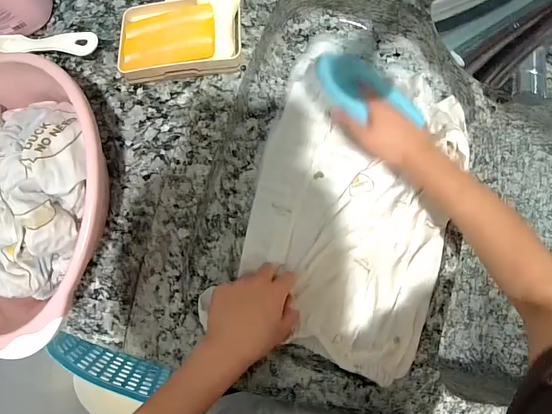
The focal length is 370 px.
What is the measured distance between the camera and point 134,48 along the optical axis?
342 mm

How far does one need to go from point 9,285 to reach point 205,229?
8.56 inches

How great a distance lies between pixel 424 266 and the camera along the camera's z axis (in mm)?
412

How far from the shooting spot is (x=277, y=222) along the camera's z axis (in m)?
0.42

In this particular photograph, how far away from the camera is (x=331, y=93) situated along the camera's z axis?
0.41 metres

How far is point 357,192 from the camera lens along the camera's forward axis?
44.2cm

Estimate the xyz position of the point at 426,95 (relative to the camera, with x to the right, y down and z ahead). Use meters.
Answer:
(0.201, -0.158, 0.463)

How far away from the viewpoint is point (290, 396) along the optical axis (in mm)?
362

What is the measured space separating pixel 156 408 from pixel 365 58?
49.3cm

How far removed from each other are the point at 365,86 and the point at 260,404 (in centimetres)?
39.2

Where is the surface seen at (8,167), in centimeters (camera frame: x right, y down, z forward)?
(-23.2, -4.6, 26.2)

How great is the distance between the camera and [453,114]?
1.494 feet

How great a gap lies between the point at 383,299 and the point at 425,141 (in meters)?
0.18

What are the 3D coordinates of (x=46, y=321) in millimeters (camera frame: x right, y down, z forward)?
(-190, 85, 251)

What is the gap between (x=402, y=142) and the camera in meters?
0.38

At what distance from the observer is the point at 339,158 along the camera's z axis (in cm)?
45.2
